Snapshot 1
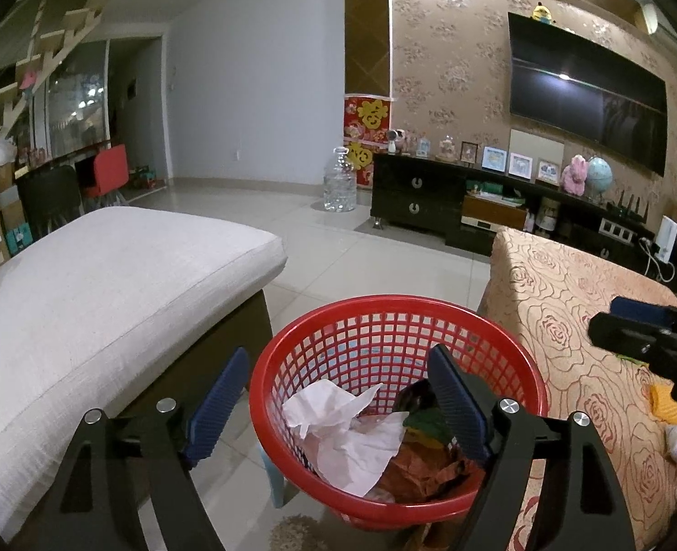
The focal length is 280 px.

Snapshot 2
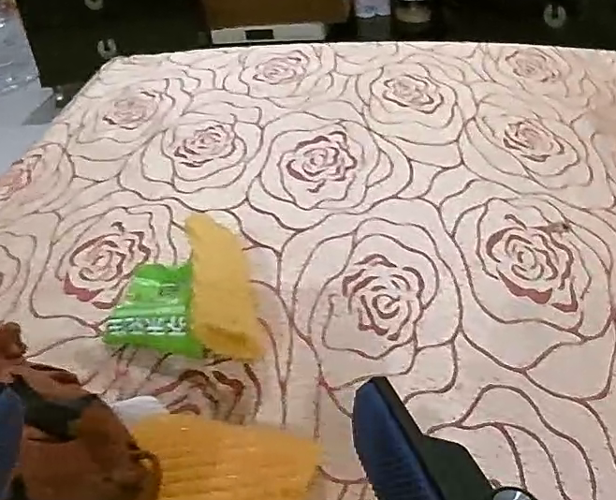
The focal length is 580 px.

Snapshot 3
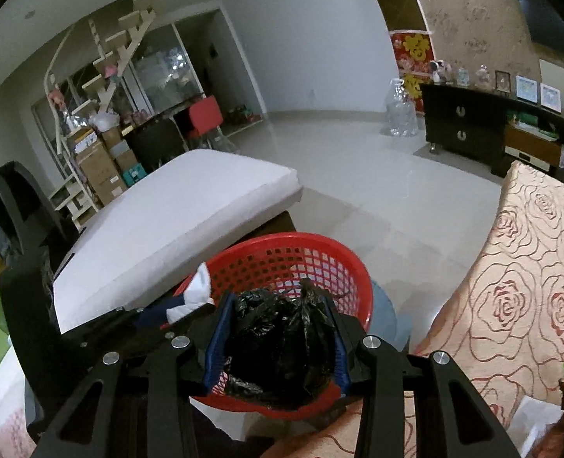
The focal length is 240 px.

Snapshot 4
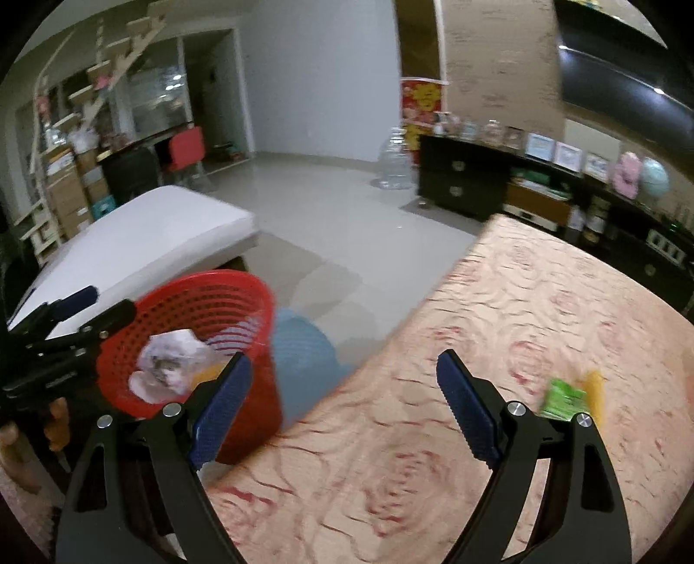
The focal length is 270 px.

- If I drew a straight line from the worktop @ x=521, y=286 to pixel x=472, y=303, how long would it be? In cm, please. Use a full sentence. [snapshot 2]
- From the worktop @ x=521, y=286 to pixel x=472, y=303 it is 3.2 centimeters.
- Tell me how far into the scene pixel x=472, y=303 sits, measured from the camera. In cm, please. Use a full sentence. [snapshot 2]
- The camera is separated from pixel x=472, y=303 by 29.2 centimeters.
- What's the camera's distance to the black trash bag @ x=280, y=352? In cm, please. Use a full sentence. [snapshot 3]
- The estimated depth of the black trash bag @ x=280, y=352 from the camera is 8.9 centimeters.
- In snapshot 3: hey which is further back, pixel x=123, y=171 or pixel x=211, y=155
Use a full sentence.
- Comparing how far pixel x=123, y=171 and pixel x=211, y=155 are from the camera, the farther is pixel x=123, y=171.
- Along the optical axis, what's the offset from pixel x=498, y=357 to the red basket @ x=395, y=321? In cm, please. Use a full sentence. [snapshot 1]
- The front-to-back separation from pixel x=498, y=357 back to the red basket @ x=395, y=321 is 6.3 centimeters.
